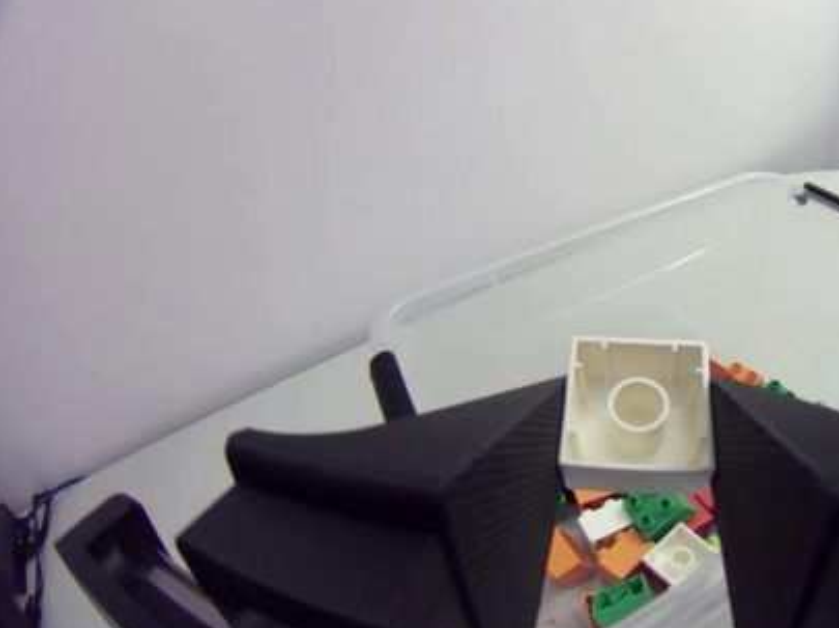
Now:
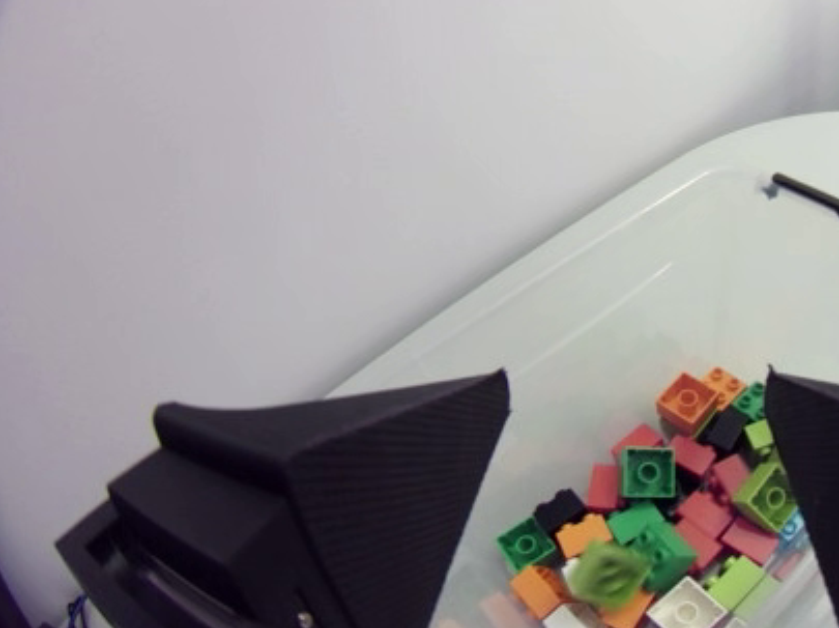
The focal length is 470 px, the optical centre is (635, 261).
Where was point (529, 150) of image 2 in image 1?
[588, 159]
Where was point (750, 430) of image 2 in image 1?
hidden
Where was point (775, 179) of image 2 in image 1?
[806, 186]
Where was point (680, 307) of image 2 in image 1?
[712, 292]
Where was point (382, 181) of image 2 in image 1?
[455, 158]
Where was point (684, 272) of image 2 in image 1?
[720, 260]
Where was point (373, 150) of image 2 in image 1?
[453, 129]
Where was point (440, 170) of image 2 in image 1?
[507, 161]
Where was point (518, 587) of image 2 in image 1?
hidden
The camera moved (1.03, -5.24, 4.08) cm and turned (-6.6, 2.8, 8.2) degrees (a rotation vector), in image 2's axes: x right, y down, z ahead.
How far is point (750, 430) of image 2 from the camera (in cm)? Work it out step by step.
Same point in image 1: hidden, so can't triangulate
Depth: about 29.5 cm
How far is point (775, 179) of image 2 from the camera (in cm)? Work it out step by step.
Same point in image 1: (806, 186)
Lens distortion: too large to triangulate
Depth: about 25.6 cm
